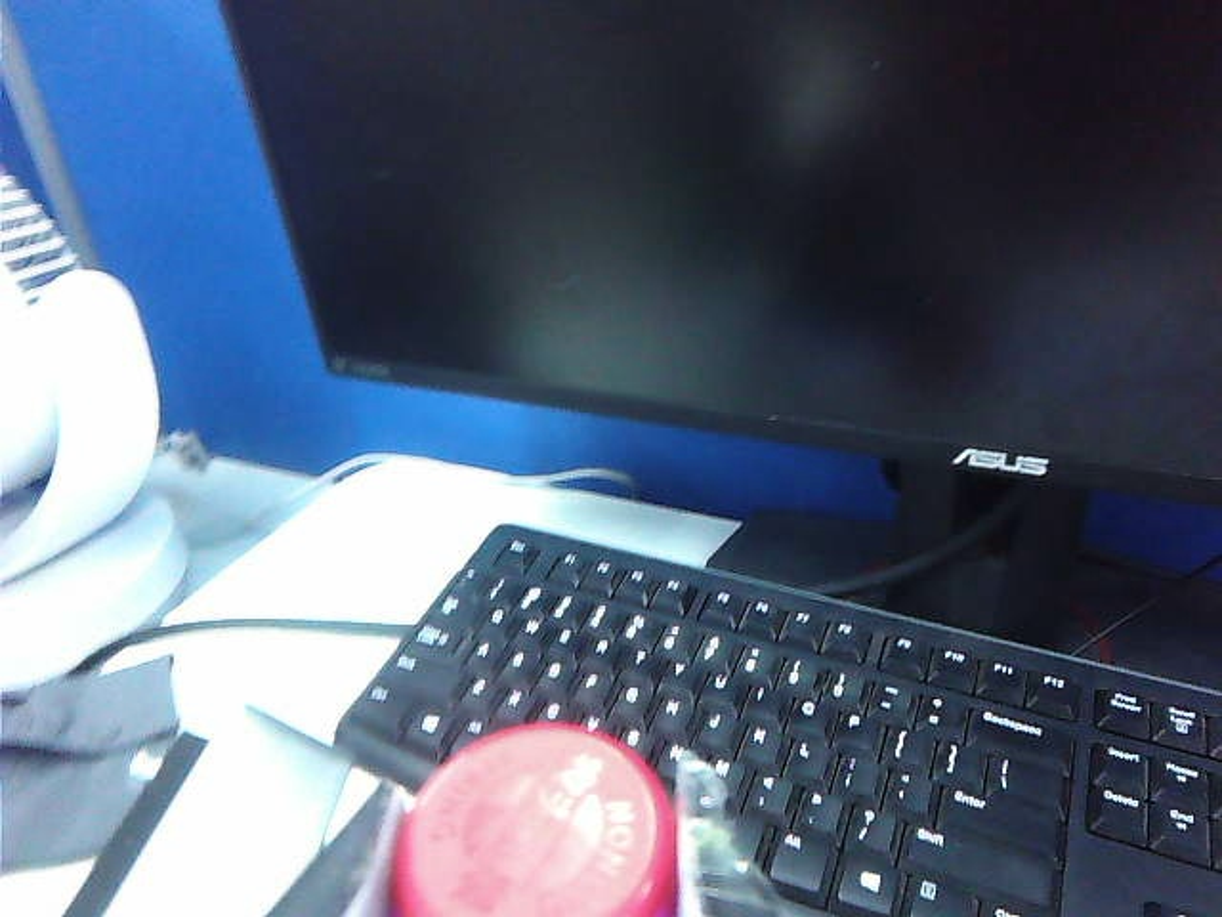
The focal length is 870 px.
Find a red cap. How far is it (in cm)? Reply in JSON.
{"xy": [545, 820], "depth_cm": 8.8}
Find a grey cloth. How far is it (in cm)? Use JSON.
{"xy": [73, 734], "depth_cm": 37.4}
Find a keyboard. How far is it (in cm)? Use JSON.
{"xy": [919, 768], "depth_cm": 32.3}
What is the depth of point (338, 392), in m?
0.607
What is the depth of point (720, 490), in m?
0.520
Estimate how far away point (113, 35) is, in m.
0.527
